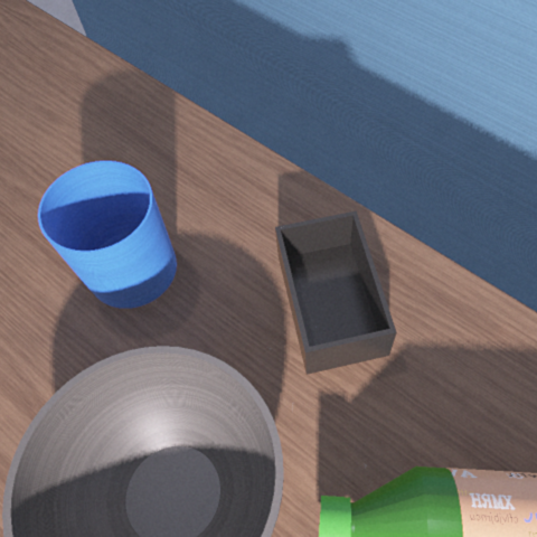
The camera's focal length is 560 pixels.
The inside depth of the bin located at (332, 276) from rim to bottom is 3.1 centimeters.
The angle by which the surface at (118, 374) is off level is 80°.
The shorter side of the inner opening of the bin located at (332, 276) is 4.3 centimeters.
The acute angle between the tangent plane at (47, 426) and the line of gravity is 6°.
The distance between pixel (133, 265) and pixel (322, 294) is 10.8 centimeters.
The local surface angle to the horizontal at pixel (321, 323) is 0°.
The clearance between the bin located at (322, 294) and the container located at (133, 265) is 6.2 centimeters.
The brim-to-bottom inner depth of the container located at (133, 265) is 6.4 centimeters.
